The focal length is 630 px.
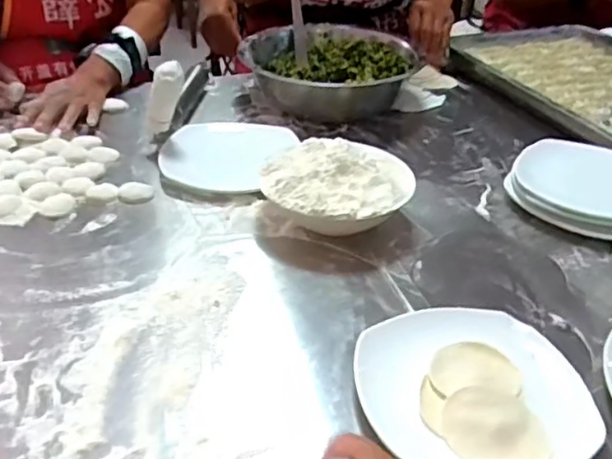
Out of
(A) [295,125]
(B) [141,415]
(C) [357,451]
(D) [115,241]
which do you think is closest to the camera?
(C) [357,451]

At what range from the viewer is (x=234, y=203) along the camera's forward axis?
0.742 metres

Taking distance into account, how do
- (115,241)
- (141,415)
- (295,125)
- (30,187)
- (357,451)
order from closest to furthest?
1. (357,451)
2. (141,415)
3. (115,241)
4. (30,187)
5. (295,125)

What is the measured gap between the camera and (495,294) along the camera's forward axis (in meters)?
0.624

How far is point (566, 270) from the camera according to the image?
2.169 ft

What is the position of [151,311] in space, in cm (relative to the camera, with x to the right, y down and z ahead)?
(-14.3, 7.6, 58.3)

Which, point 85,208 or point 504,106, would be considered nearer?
point 85,208

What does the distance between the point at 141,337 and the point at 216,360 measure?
73mm

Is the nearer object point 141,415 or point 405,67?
point 141,415

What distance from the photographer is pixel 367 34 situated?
39.68 inches

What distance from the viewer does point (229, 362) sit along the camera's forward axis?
534 millimetres

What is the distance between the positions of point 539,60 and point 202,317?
0.840 m

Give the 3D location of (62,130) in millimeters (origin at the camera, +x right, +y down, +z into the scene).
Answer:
(-330, -134, 856)

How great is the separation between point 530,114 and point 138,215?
2.050 ft

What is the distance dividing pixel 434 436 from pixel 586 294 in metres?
0.263

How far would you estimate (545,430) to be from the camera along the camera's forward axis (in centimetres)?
46.7

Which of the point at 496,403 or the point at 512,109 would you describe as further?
the point at 512,109

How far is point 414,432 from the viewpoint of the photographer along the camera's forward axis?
466 mm

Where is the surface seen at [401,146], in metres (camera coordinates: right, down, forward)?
(0.134, -0.118, 0.889)

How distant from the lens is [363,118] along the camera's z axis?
3.170ft

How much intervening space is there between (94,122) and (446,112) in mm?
527

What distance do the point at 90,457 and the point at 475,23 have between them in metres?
1.462

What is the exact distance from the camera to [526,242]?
2.302 feet
